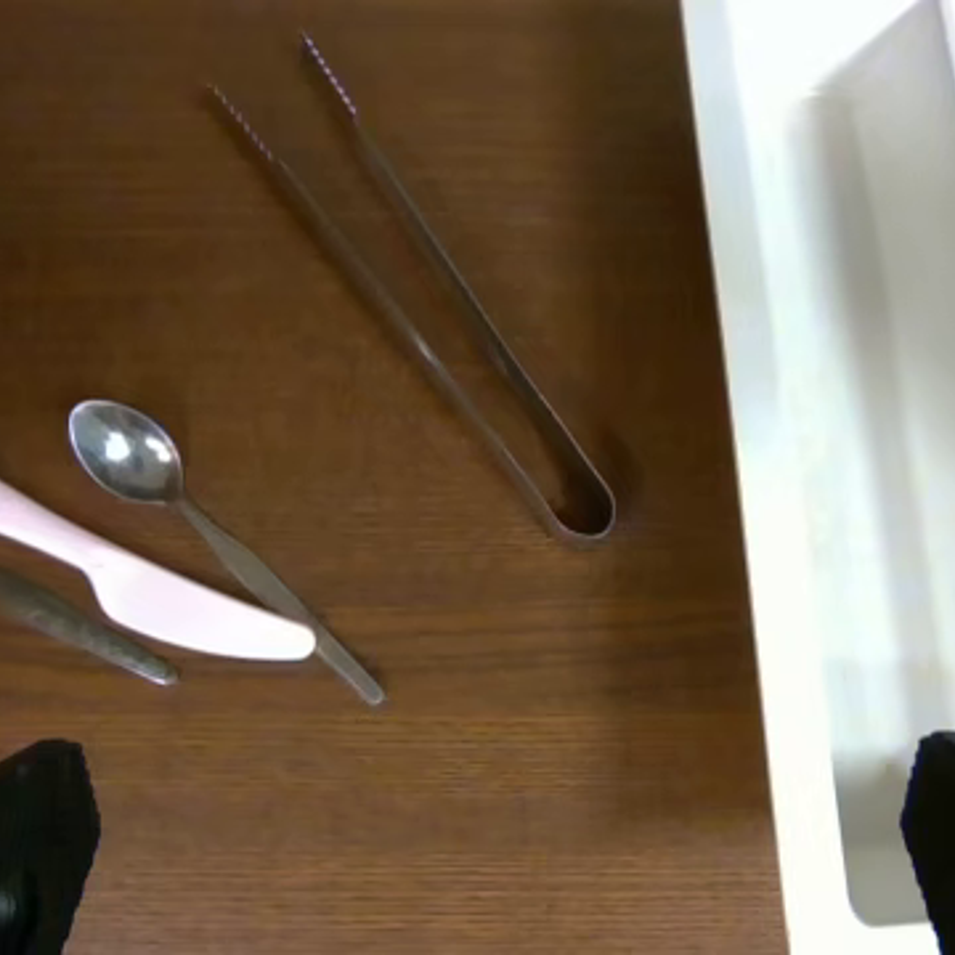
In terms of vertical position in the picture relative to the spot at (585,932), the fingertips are further up.
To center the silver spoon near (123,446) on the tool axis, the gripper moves 12.6 cm left and 4.2 cm down.
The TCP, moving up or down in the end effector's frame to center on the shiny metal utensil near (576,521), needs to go 7.2 cm down.
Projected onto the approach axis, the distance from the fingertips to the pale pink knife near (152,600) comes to 16.9 cm.
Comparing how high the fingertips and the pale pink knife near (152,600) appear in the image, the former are lower.
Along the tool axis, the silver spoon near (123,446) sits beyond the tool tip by 18.7 cm.
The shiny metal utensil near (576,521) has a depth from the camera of 30.0 cm.
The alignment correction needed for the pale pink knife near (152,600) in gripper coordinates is 11.8 cm left and 9.0 cm down.
